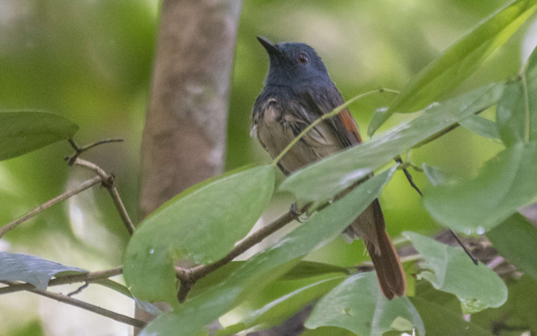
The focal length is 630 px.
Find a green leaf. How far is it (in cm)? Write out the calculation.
Pixel: (383, 147)
Opposite edges: (281, 189), (502, 86)
Size in pixels = √((502 − 281)² + (189 − 86)²) = 244 px
True size ≈ 11.3 cm
Depth = focal length × true size ÷ size in pixels = 630 × 11.3 ÷ 244 = 29.2 cm
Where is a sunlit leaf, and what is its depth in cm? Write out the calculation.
Pixel: (268, 262)
Opposite edges: (141, 335), (393, 171)
Size in pixels = √((393 − 141)² + (335 − 171)²) = 301 px
True size ≈ 14.2 cm
Depth = focal length × true size ÷ size in pixels = 630 × 14.2 ÷ 301 = 29.7 cm
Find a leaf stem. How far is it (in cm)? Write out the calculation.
Pixel: (327, 116)
Opposite edges: (272, 164), (390, 88)
Size in pixels = √((390 − 272)² + (164 − 88)²) = 140 px
True size ≈ 8.0 cm
Depth = focal length × true size ÷ size in pixels = 630 × 8.0 ÷ 140 = 36.0 cm
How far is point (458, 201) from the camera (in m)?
0.268
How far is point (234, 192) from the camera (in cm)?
31.3
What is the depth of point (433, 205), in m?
0.267
